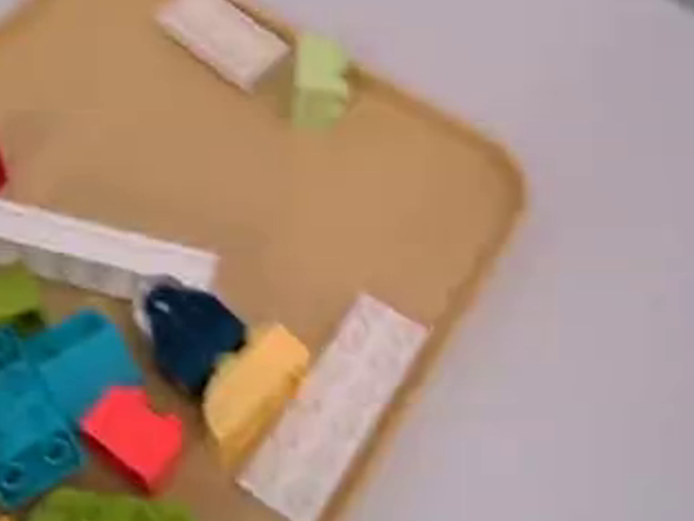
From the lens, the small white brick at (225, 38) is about 43 centimeters away.
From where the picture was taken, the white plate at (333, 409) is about 35 centimeters away.
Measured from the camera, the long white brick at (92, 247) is 33 centimeters away.
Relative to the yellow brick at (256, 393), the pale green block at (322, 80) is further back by 8 centimeters.
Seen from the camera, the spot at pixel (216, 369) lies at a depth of 33 centimeters.
